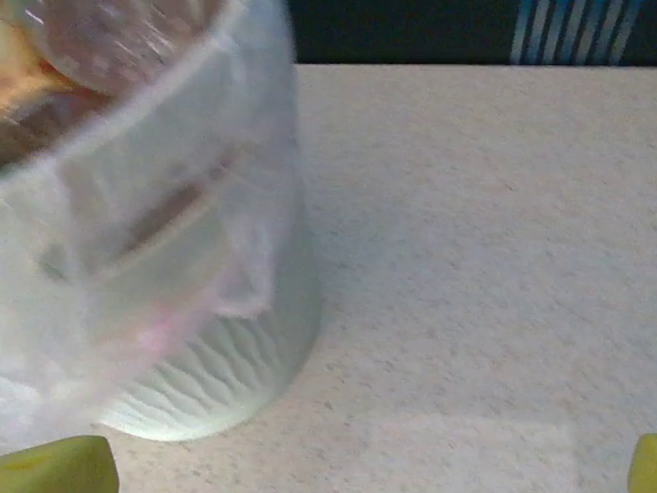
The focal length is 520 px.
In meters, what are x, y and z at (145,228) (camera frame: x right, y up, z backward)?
(-0.068, 0.006, -0.199)

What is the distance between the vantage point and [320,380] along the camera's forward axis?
1.372 feet

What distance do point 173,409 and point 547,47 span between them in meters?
0.54

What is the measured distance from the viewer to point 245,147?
0.21 meters

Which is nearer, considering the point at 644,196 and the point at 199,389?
the point at 199,389

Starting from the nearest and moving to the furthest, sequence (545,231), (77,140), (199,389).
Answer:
(77,140)
(199,389)
(545,231)

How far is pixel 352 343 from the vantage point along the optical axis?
43.2cm

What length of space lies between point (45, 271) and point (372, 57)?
1.704 ft

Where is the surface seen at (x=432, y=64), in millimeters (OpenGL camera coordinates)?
(123, 215, -618)

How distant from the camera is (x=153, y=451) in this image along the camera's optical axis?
1.325 ft

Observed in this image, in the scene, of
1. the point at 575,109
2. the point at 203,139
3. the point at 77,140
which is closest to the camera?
the point at 77,140

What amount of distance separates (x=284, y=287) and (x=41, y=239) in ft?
0.59

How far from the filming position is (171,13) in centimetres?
19.5

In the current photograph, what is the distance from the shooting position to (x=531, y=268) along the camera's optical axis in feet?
1.47

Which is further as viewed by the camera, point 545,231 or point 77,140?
point 545,231

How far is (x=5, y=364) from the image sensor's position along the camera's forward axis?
0.21 meters

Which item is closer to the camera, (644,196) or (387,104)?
(644,196)

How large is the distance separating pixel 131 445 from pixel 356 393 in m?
0.18

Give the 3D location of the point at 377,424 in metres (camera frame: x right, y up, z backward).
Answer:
(0.038, -0.136, -0.392)

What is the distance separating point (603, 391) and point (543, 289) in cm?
9.5

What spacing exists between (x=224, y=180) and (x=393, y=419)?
0.26m

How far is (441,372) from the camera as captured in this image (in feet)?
1.34

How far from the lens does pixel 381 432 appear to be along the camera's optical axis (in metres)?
0.39
